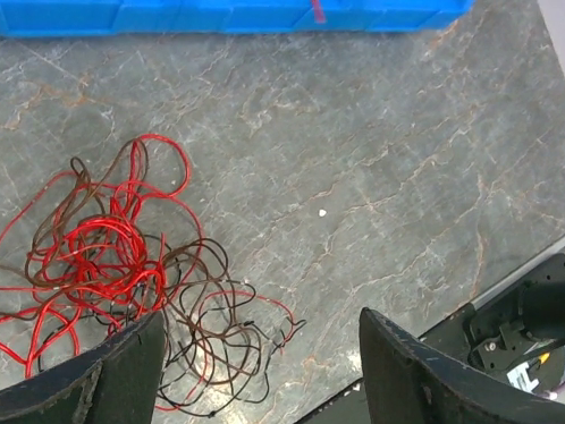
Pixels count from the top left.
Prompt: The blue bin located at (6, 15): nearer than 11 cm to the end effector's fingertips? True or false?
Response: false

